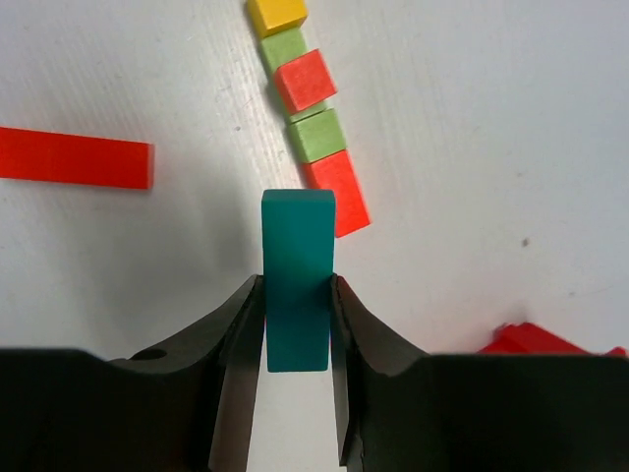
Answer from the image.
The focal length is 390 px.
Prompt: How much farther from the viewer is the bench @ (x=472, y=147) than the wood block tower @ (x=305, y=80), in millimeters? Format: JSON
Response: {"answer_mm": 73}

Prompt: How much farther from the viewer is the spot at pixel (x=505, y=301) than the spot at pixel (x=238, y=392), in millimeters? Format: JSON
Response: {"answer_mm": 223}

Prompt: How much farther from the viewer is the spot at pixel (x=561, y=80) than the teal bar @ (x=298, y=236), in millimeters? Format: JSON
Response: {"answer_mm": 150}

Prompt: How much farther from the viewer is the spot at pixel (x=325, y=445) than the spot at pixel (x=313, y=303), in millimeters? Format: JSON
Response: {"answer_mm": 154}

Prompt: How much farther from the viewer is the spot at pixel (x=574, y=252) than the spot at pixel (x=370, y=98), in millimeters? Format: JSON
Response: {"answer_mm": 67}

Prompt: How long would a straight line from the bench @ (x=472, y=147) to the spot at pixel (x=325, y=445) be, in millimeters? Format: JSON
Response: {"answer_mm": 252}

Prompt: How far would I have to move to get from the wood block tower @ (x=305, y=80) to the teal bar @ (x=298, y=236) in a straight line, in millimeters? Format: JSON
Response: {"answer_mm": 111}

